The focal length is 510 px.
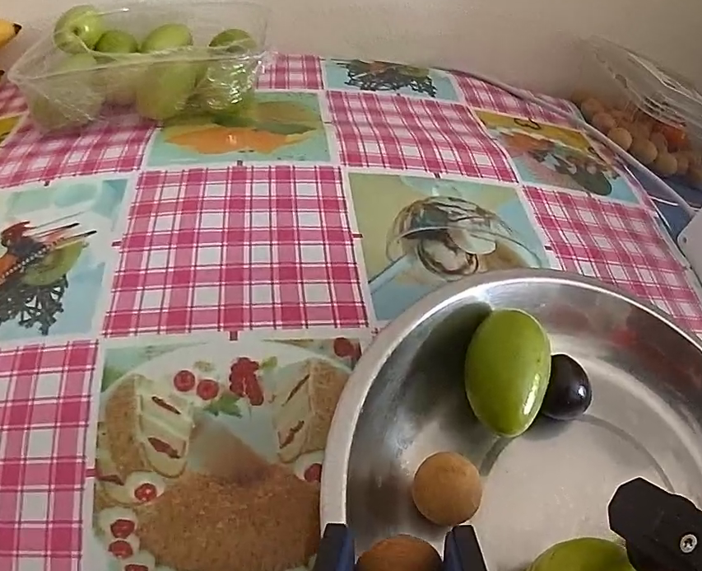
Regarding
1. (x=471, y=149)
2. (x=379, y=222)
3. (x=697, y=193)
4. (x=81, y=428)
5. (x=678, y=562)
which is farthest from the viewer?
(x=697, y=193)

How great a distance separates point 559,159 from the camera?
368mm

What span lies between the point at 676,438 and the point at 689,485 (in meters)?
0.03

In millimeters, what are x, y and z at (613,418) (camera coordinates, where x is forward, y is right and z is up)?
(214, 126, -59)

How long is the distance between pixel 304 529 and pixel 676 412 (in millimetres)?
196

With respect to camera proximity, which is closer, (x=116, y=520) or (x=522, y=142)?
(x=116, y=520)

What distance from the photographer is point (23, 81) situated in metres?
0.27

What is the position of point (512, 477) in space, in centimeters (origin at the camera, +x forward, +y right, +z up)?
(18.6, 6.6, -7.6)

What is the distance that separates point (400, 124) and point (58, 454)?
0.31m

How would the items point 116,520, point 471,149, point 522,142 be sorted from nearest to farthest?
point 116,520, point 471,149, point 522,142

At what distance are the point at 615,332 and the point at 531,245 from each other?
8.0cm

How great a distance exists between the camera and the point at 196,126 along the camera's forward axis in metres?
0.33

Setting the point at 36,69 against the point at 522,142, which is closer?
the point at 36,69

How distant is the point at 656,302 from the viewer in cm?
28.3

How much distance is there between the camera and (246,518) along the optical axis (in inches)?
6.38

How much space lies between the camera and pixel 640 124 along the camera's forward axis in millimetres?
452

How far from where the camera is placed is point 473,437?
19.5cm

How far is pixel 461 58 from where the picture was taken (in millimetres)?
455

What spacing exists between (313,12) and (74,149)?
0.782 feet

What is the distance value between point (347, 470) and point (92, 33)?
1.248 ft

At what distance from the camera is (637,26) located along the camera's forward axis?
42.7 cm

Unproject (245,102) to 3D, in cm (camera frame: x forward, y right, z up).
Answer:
(34.3, -7.6, 13.4)

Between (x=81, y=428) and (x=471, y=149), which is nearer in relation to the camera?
(x=81, y=428)
